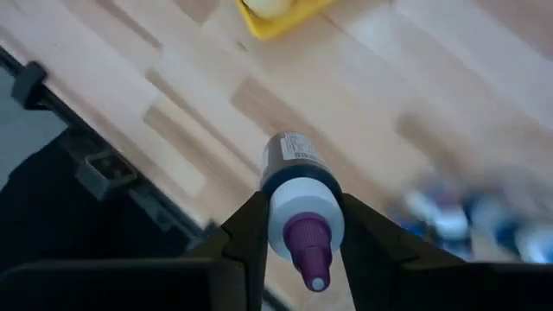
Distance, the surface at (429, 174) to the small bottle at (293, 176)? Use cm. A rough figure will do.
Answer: about 23cm
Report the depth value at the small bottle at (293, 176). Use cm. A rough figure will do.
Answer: about 11cm
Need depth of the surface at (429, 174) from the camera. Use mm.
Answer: about 286mm
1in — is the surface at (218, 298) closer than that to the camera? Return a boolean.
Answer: false
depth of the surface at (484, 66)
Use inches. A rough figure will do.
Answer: about 10in
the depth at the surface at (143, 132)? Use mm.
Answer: about 341mm
